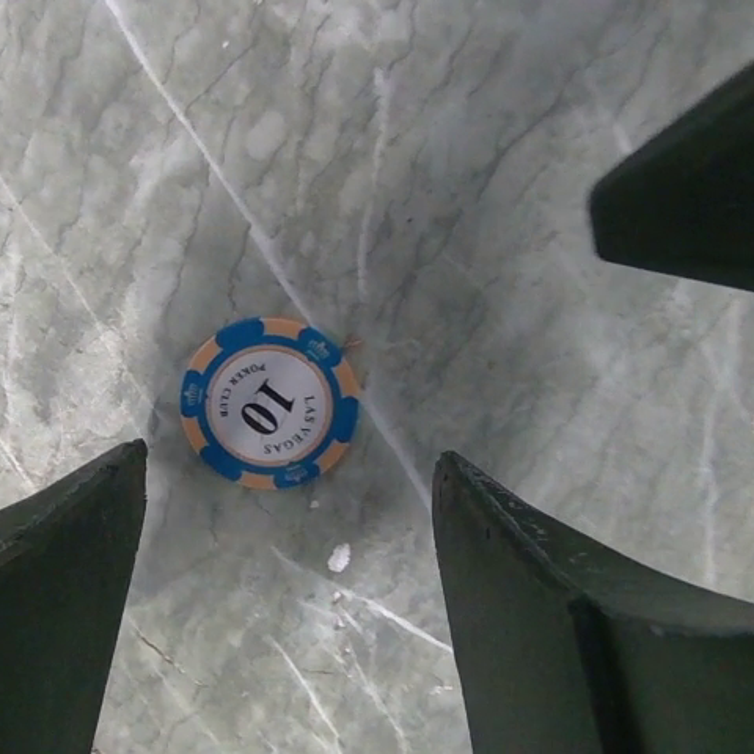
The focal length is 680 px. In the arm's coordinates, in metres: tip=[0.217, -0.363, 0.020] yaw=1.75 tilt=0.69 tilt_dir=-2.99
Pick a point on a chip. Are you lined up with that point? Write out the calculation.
Chip: at (269, 399)
Where the gripper would land, going straight down: (288, 451)
Offset right in the picture ≈ -0.005 m
Offset up in the picture ≈ 0.012 m
Picture right, in the arm's axes = (cos(yaw), sin(yaw)) = (cos(1.75), sin(1.75)) = (-0.178, 0.984)
Picture up, in the arm's axes = (-sin(yaw), cos(yaw)) = (-0.984, -0.178)
Move = offset right × picture right + offset up × picture up = -0.005 × (-0.178, 0.984) + 0.012 × (-0.984, -0.178) = (-0.011, -0.007) m
Target = tip + move = (0.217, -0.363) + (-0.011, -0.007) = (0.206, -0.370) m
Distance to move = √((-0.011)² + (-0.007)²) = 0.013 m
Lined up (within 0.02 m)? 0.013 < 0.02, so yes
